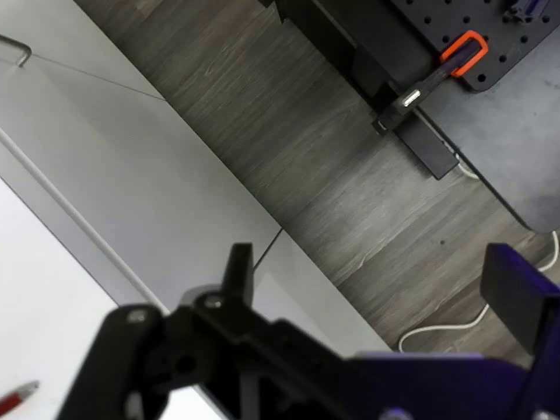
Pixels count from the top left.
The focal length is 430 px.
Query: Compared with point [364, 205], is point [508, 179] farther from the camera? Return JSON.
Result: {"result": false}
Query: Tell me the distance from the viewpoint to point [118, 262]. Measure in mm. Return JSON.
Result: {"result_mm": 409}
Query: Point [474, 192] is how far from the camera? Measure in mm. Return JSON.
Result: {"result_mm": 1162}
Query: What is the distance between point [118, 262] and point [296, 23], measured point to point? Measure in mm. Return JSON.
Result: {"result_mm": 906}
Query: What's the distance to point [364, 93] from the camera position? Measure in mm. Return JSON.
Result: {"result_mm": 1110}
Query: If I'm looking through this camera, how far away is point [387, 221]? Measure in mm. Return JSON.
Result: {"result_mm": 1189}
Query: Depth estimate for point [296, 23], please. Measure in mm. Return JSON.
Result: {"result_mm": 1113}
